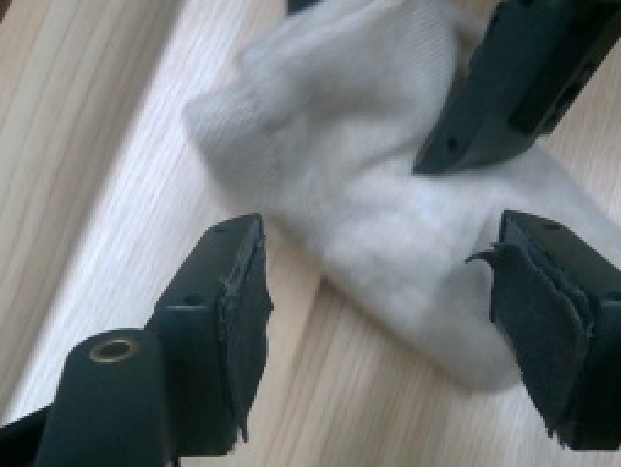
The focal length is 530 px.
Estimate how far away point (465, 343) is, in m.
0.104
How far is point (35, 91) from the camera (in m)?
0.136
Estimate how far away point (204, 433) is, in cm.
7.8
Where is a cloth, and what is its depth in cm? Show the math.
Pixel: (306, 135)
Opposite edges: (285, 23), (488, 302)
Size in pixels = √((488 − 285)² + (302 − 23)²) = 345 px
Actual size ≈ 6.3 cm
Distance from the camera = focal length × actual size ÷ size in pixels = 530 × 6.3 ÷ 345 = 9.7 cm
